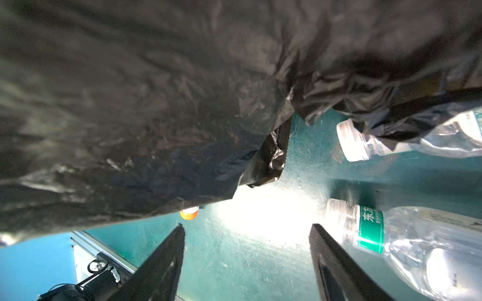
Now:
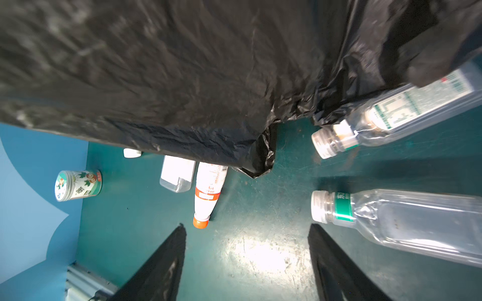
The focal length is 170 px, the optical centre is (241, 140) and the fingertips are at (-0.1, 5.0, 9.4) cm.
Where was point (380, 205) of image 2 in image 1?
[434, 248]
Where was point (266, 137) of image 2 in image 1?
[275, 132]
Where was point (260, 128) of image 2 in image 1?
[264, 130]
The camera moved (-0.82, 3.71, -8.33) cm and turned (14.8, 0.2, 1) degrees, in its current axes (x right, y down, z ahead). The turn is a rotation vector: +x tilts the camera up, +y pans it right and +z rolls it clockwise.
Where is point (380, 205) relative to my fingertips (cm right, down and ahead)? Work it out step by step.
Same point in image 1: (434, 248)
Lens distortion: small
Without the rotation = (434, 248) rotated by (-14.8, -0.2, -1) degrees = (481, 318)
Parallax in y = 318 - 205 = 113 px
Pixels from centre = 318 - 140 = 178 px
Depth = (focal length * move down - pixels from centre * move ahead) / parallax = (170 * 3.71 - 178 * (-8.33)) / 113 = (630.7 - (-1482.74)) / 113 = 2113.44 / 113 = 18.7 cm
Right of the camera ≈ 15.4 cm
Down from the camera ≈ 6.8 cm
From the fingertips = (right, down, depth) - fingertips = (15.4, 6.8, 18.7) - (-0.1, 5.0, 9.4) = (15.5, 1.8, 9.3) cm
Is that point where the fingertips would close? no
